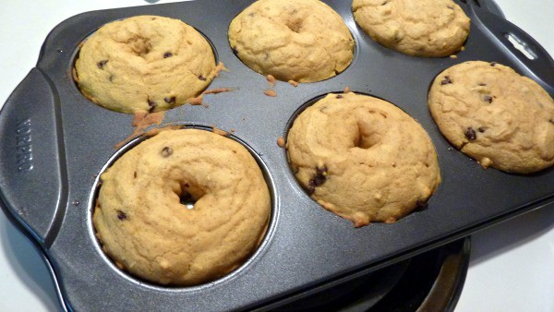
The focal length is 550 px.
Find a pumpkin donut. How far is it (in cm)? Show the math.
Location: (168, 214)
Edge pixels: (94, 227), (266, 186)
Size in pixels = √((266 − 94)² + (227 − 186)²) = 177 px
True size ≈ 8.5 cm
Distance = focal length × true size ÷ size in pixels = 550 × 8.5 ÷ 177 = 26.4 cm
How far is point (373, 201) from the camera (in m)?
0.282
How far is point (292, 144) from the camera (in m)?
0.299
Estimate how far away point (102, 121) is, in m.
0.295
